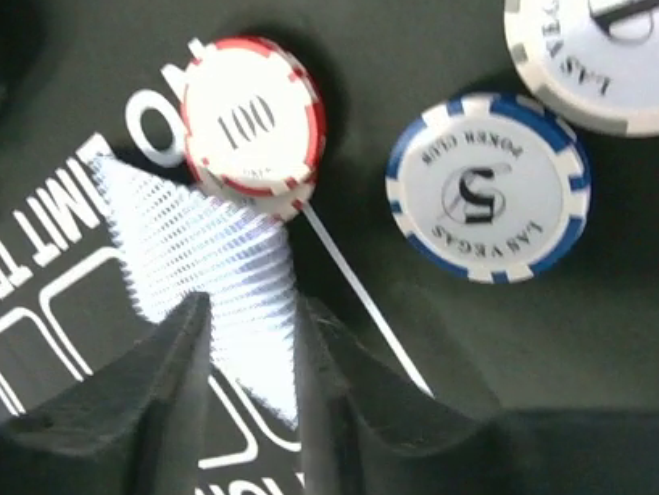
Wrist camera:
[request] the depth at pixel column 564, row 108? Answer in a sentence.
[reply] It's about 11.1 cm away.
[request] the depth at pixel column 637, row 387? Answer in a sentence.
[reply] It's about 15.0 cm away.
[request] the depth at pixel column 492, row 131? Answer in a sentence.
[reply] It's about 12.5 cm away.
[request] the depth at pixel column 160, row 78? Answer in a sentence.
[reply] It's about 17.3 cm away.
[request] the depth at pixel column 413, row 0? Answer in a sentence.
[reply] It's about 13.2 cm away.
